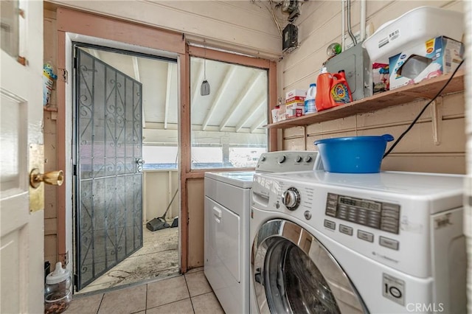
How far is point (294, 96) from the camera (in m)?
1.70
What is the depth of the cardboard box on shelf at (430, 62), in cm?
87.0
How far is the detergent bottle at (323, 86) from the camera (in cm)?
132.0
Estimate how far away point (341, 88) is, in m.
1.30
